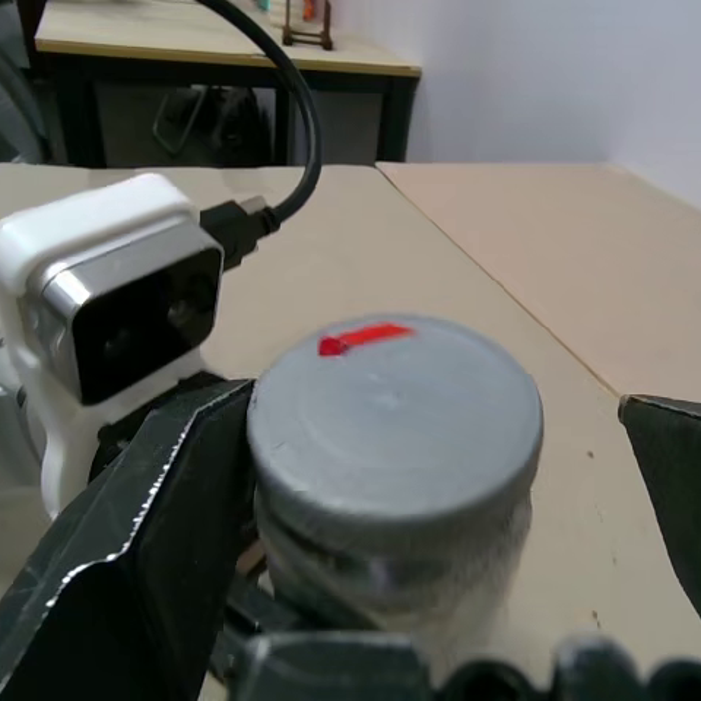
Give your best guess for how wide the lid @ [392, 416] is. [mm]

44 millimeters

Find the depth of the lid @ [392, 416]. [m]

0.089 meters

